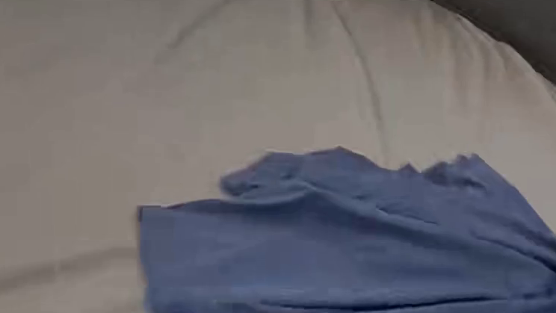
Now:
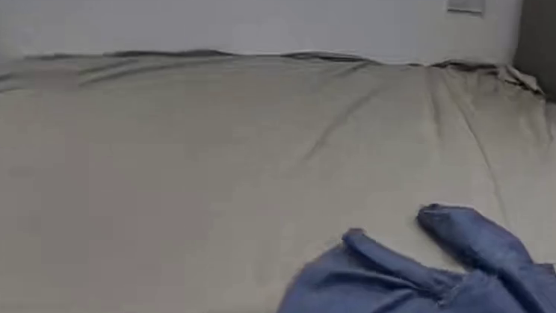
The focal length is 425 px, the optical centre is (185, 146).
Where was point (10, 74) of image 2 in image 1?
out of view
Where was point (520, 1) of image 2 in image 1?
out of view
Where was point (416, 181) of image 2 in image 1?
[283, 89]
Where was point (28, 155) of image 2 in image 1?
out of view
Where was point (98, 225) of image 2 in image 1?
out of view
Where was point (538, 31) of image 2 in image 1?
out of view
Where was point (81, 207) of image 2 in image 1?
out of view
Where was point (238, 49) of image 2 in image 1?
out of view
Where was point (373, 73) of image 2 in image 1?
out of view
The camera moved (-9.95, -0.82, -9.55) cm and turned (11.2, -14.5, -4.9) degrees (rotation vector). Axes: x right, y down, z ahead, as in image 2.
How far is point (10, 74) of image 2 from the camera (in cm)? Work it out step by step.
Match in image 1: out of view, so can't triangulate
Depth ≈ 135.2 cm
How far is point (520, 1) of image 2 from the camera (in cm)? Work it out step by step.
Match in image 1: out of view, so can't triangulate
Depth ≈ 123.2 cm
